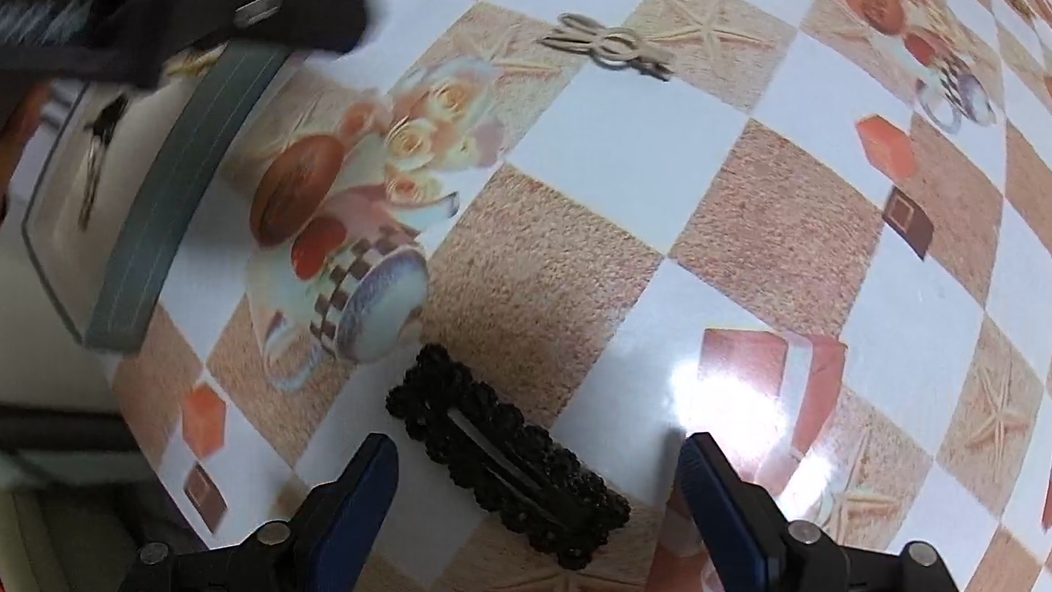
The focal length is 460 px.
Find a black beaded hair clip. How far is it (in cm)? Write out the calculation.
Location: (509, 456)
Edges: (473, 495), (534, 424)
Apparent size = √((534 - 473)² + (495 - 424)²) = 94 px
Actual size ≈ 2.8 cm
Depth = focal length × actual size / apparent size = 460 × 2.8 / 94 = 13.7 cm
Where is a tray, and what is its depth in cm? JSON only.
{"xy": [180, 166], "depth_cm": 15.0}
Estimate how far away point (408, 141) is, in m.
0.16
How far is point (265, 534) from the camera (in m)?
0.07
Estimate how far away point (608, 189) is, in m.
0.14
